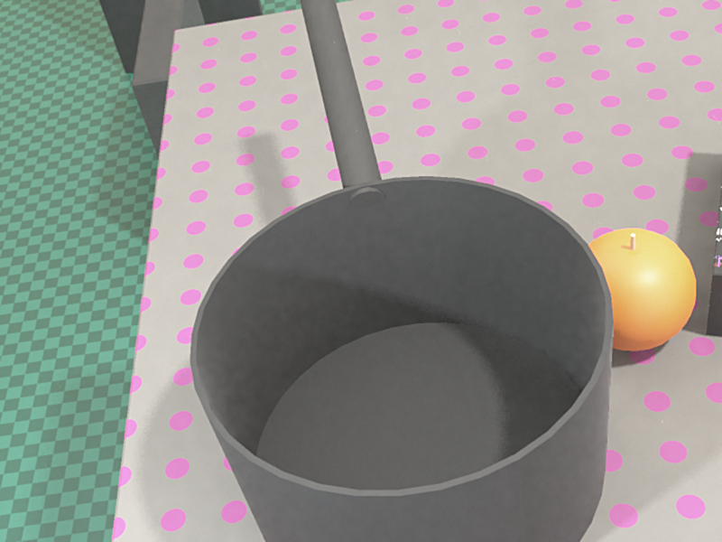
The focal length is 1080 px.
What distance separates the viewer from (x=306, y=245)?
23.29 inches

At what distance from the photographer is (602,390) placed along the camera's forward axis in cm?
48.4

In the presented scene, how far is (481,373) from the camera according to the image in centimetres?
62.1

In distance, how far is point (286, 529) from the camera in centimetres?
50.0

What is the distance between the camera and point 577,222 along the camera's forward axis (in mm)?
701

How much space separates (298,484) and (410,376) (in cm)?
18.5

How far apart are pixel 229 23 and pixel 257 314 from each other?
16.90 inches

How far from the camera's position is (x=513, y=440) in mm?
585

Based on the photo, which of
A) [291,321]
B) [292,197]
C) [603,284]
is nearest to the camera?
[603,284]

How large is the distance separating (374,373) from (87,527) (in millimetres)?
1067

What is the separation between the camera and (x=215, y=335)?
1.798 ft

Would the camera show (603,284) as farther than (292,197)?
No

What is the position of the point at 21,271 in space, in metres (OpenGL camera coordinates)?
(-0.625, -0.001, -1.990)

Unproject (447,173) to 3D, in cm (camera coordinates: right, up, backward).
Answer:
(6.0, 6.8, -75.5)

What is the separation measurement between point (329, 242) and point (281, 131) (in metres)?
0.242

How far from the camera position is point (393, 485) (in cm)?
57.7

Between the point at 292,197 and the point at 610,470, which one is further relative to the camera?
the point at 292,197
